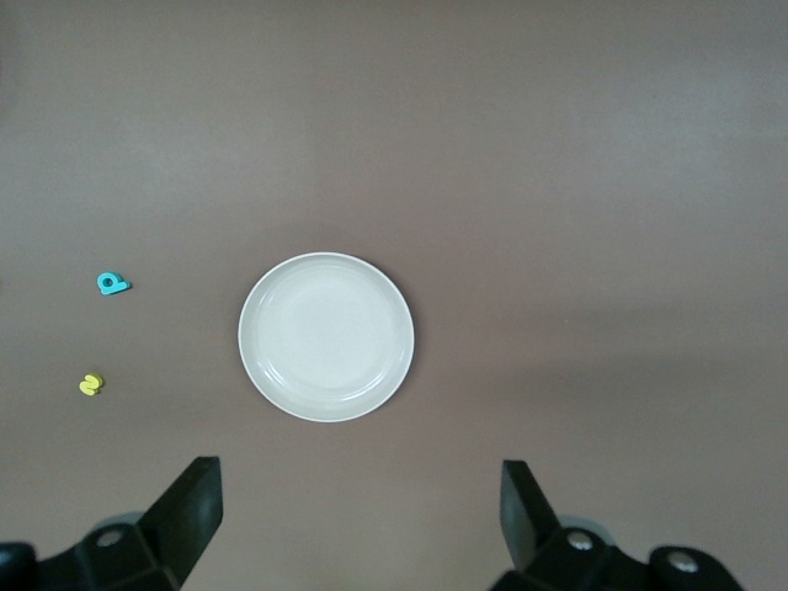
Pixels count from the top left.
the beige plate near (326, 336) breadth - 20.0cm.
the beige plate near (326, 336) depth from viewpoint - 55.7cm.
